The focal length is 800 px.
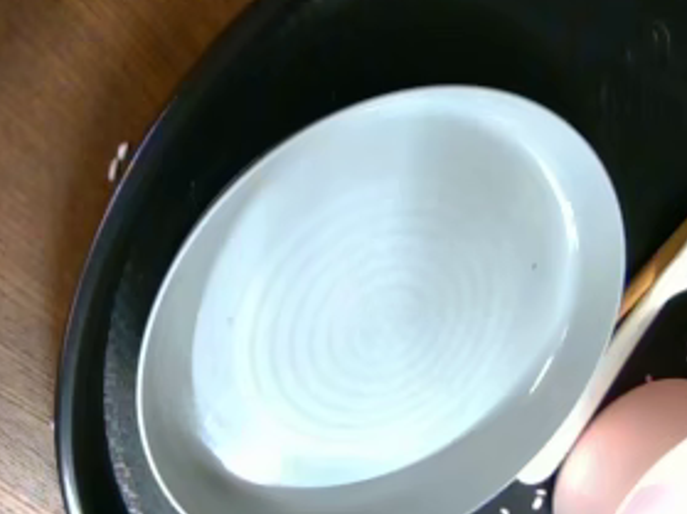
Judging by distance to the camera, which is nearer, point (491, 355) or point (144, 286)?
point (144, 286)

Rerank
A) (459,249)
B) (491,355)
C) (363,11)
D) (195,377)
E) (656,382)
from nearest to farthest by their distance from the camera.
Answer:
(363,11), (195,377), (459,249), (491,355), (656,382)

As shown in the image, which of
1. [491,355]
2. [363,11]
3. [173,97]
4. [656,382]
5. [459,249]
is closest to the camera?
[173,97]

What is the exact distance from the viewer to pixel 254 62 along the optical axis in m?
0.225

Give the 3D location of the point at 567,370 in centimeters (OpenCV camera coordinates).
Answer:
(9.0, 4.5, 32.3)

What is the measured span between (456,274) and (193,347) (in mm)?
99

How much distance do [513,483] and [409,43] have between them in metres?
0.209

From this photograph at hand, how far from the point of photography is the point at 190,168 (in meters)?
0.227

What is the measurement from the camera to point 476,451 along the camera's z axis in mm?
330

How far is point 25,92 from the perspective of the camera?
0.710 feet

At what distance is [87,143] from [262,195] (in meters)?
0.054

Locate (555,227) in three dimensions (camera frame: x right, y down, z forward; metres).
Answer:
(0.080, -0.011, 0.300)

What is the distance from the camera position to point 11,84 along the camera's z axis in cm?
21.4

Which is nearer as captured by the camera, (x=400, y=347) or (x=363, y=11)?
(x=363, y=11)

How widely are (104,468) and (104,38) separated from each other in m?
0.135

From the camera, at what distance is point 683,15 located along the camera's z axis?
0.949 ft

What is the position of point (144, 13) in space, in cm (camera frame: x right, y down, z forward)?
(-5.5, -6.8, 22.0)

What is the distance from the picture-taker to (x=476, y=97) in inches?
9.93

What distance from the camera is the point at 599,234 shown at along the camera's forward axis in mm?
296

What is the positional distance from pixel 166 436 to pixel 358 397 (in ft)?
0.239

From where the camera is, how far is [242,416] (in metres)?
0.284

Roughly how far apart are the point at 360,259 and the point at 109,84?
102mm

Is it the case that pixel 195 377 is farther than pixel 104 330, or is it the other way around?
pixel 195 377
